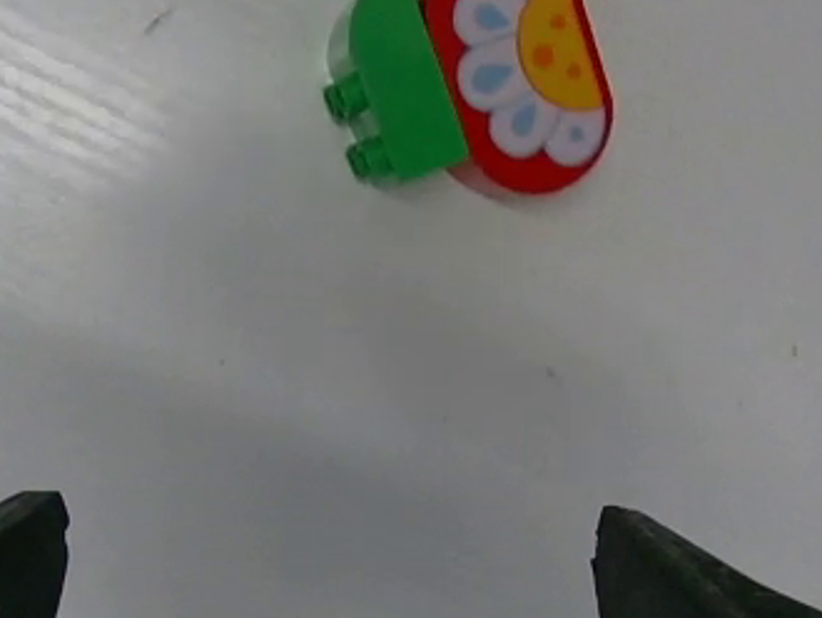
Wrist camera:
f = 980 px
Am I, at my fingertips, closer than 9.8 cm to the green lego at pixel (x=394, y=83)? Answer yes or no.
no

